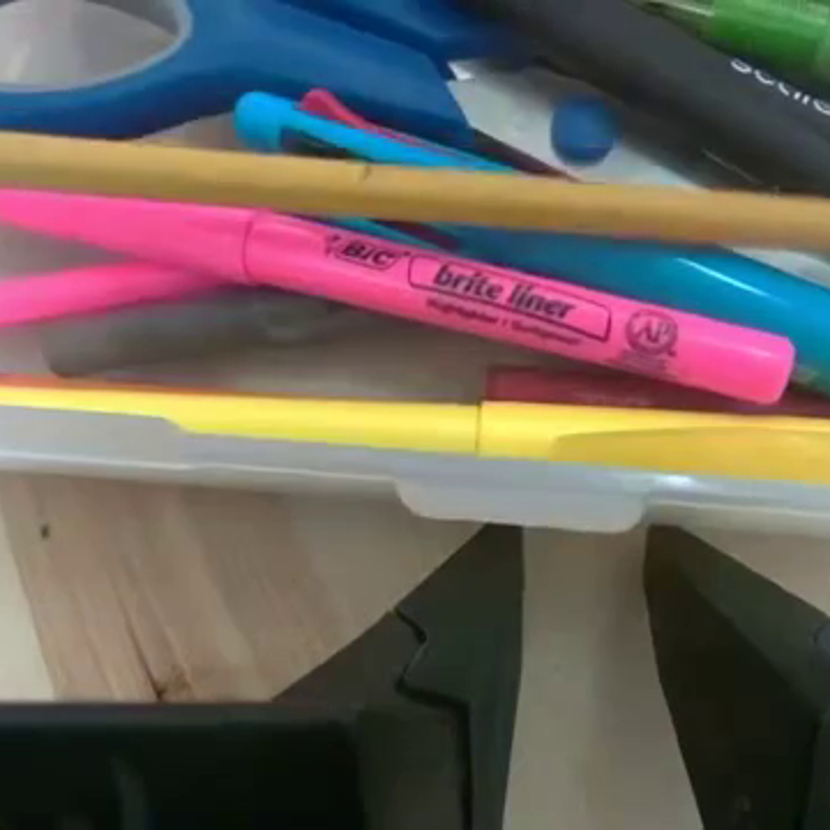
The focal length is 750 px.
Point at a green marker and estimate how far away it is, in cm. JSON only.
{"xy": [821, 38], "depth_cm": 10.6}
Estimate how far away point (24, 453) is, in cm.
10.3
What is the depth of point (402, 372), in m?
0.12
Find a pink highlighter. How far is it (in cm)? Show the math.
Location: (252, 245)
Edge pixels: (5, 189), (789, 371)
Size in the image = √((789 − 5)² + (371 − 189)²) = 805 px
Physical size ≈ 10.1 cm
Distance = focal length × physical size / size in the image = 750 × 10.1 / 805 = 9.4 cm
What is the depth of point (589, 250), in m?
0.10
